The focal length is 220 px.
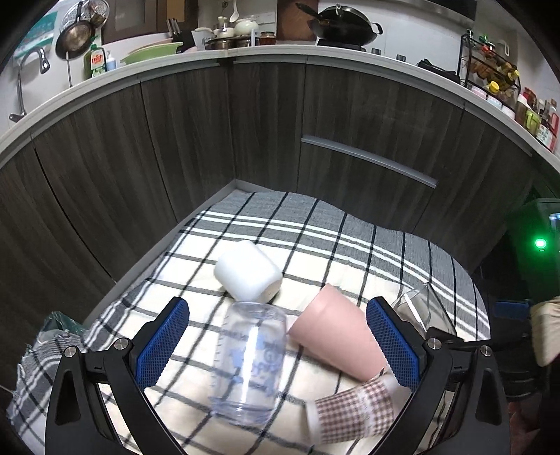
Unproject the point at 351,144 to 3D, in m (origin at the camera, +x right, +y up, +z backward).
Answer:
(0.293, 0.366, -0.760)

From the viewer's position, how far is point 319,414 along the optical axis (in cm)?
14.4

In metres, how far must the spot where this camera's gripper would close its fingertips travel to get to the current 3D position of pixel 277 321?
0.087

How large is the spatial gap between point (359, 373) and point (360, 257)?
0.195 meters

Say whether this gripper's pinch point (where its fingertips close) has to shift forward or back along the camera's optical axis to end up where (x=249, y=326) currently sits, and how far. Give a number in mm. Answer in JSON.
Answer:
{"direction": "forward", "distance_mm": 60}

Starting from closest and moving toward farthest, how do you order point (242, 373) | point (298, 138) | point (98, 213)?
point (242, 373) < point (98, 213) < point (298, 138)

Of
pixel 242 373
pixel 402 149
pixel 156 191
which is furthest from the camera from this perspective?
pixel 156 191

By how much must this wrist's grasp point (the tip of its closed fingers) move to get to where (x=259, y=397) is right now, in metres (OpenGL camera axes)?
(-0.016, -0.107, -0.022)

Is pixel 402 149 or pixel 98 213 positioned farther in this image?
pixel 402 149

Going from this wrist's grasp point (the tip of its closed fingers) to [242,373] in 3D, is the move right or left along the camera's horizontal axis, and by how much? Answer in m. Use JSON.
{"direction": "left", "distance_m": 0.031}

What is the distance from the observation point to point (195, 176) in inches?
36.32

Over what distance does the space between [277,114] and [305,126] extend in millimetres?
138

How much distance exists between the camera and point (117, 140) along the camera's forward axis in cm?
50.3

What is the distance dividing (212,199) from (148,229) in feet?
1.339

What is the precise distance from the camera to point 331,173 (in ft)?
2.922

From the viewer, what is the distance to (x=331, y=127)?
75.3cm

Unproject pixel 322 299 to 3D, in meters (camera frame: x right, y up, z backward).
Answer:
(0.045, -0.061, -0.203)

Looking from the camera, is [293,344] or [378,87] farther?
[378,87]

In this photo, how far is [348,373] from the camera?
0.689 feet

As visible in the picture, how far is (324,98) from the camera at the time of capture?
68.1 centimetres

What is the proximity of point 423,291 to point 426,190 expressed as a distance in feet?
2.017

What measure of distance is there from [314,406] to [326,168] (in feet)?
2.899

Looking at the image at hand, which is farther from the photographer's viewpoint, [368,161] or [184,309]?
[368,161]

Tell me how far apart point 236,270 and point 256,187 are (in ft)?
3.233

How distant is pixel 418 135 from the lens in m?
0.587

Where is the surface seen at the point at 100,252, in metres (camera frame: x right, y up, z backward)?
(-0.645, -0.056, -0.590)

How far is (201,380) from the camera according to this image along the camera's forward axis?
199 millimetres
